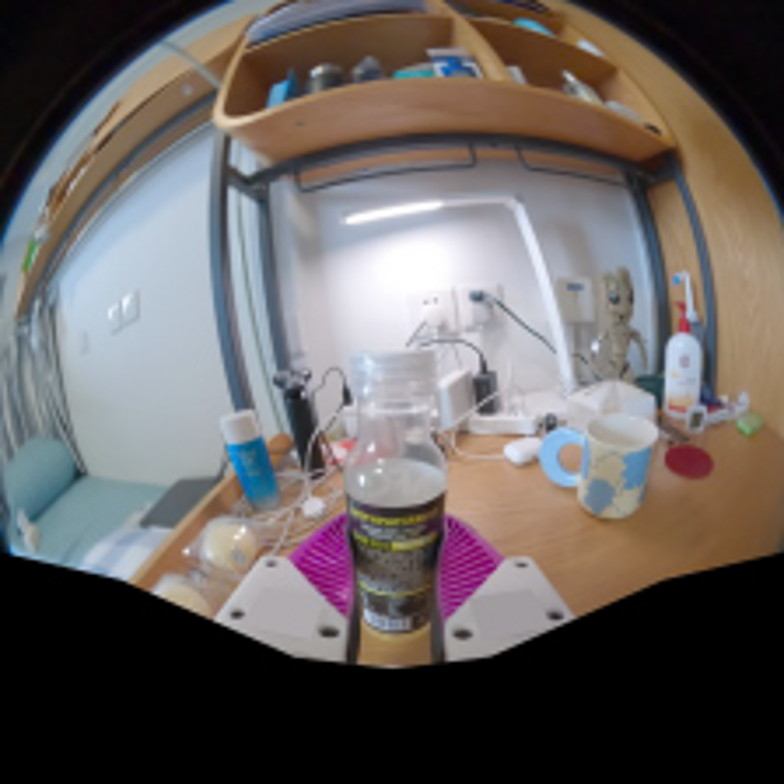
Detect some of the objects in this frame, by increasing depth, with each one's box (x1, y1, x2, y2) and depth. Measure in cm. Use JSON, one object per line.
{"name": "blue and white mug", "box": [539, 413, 658, 518], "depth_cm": 19.5}
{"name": "blue bottle", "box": [220, 410, 280, 511], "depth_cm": 32.3}
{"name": "white computer mouse", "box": [504, 438, 542, 466], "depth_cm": 37.0}
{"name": "brown figurine", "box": [595, 266, 648, 382], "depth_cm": 37.6}
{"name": "black cylindrical bottle", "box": [284, 385, 326, 476], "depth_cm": 41.3}
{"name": "white power strip", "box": [466, 413, 539, 434], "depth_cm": 47.8}

